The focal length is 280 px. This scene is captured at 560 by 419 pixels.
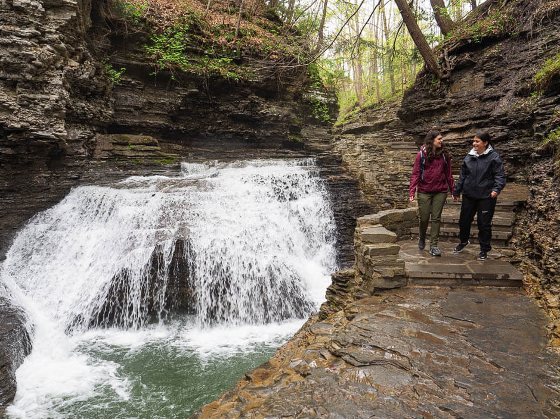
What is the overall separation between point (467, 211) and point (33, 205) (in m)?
10.7

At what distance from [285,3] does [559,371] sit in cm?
1898

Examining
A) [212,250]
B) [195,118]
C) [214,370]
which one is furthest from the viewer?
[195,118]

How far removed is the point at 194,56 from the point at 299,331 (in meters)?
11.7

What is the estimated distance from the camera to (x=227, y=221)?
7628 millimetres

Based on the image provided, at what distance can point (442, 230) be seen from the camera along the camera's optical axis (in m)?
5.62

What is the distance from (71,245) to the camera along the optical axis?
22.9 ft

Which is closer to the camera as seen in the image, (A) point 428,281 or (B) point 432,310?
(B) point 432,310

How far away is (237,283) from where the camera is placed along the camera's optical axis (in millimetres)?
6769

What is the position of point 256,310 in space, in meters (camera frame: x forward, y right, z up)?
(6.59, -0.55, -2.37)

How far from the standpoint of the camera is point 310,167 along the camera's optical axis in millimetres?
11316

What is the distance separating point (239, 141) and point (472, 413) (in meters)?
13.2

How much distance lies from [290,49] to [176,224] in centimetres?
944

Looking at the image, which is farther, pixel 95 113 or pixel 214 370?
pixel 95 113

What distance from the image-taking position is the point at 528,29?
8.03m

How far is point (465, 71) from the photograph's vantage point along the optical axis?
9529 mm

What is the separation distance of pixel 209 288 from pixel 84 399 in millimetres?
2913

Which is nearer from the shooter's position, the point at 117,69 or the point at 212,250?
the point at 212,250

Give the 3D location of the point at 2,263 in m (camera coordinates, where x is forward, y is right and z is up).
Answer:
(6.59, -6.63, -1.30)

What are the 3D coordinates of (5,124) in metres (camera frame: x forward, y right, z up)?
(7.47, -7.45, 2.30)

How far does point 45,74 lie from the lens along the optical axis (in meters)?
7.86

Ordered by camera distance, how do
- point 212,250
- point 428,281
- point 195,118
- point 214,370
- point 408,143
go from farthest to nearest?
point 195,118, point 408,143, point 212,250, point 214,370, point 428,281

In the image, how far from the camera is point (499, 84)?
856 cm
